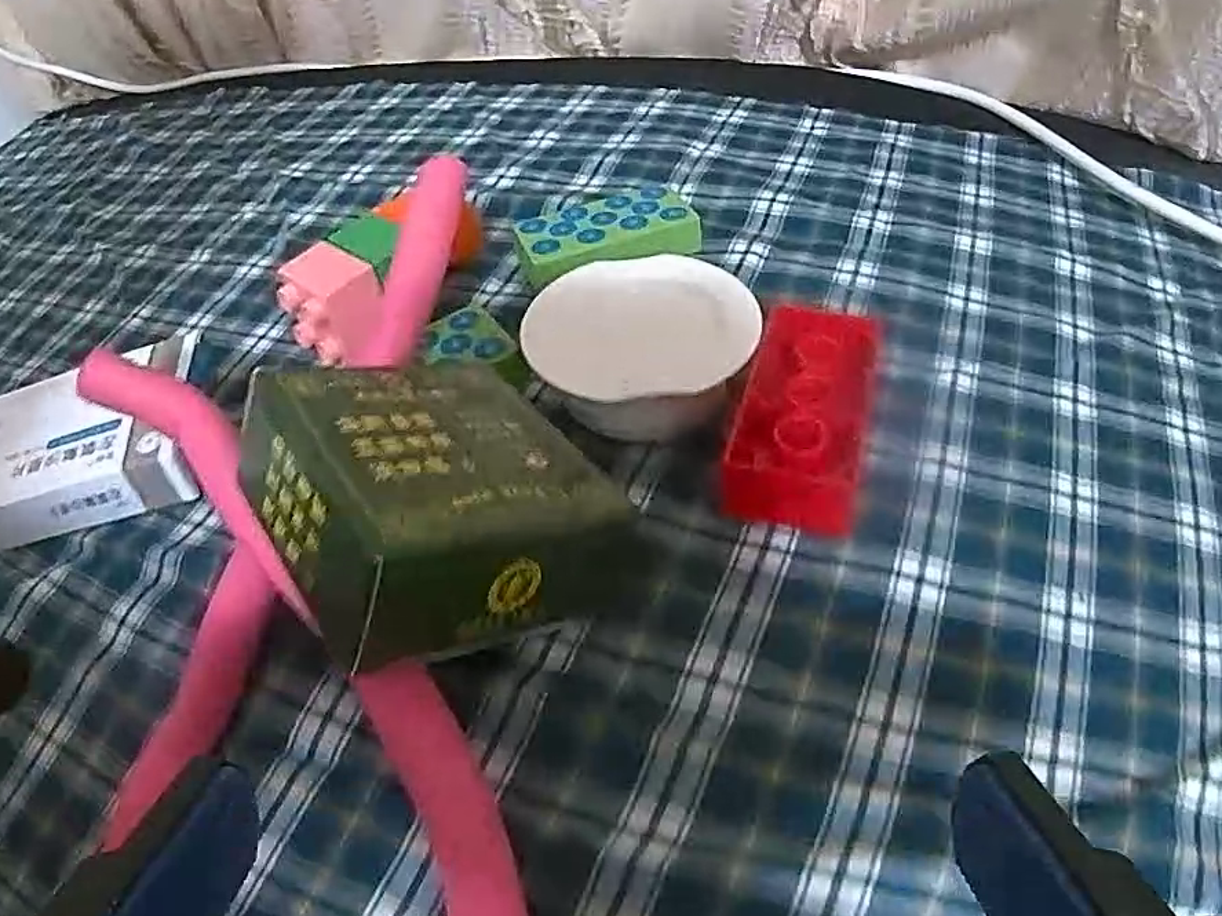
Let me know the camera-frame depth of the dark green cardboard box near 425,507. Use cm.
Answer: The depth is 15.3 centimeters.
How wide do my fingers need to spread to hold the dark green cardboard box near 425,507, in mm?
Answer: Just about 70 millimeters.
